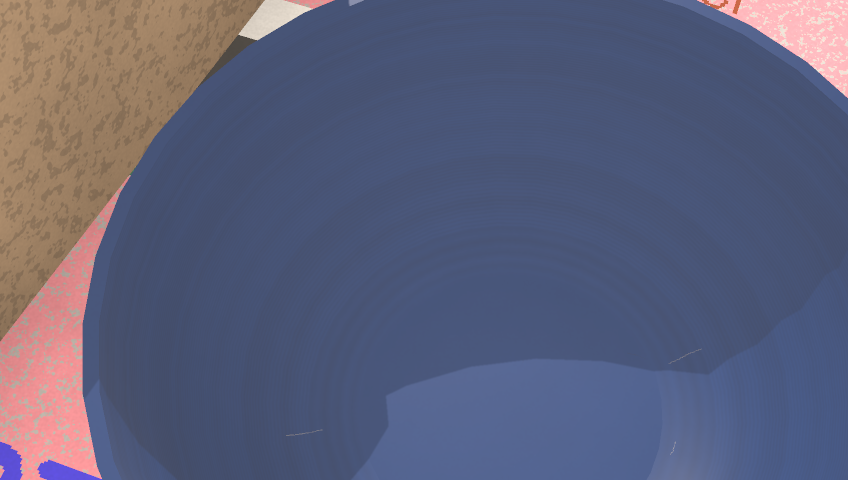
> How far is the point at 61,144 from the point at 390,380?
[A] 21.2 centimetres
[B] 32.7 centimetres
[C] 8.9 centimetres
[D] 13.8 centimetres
C
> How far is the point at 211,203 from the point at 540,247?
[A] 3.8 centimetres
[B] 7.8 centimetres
B
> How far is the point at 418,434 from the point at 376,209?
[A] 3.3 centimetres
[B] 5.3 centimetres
B
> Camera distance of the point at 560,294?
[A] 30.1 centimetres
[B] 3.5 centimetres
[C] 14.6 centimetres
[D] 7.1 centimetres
A
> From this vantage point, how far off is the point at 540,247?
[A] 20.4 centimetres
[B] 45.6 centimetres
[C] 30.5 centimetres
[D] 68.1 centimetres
C
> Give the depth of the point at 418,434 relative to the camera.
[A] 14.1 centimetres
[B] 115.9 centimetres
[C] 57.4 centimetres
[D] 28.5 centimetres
D
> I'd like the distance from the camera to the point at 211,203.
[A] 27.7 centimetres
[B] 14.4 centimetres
A
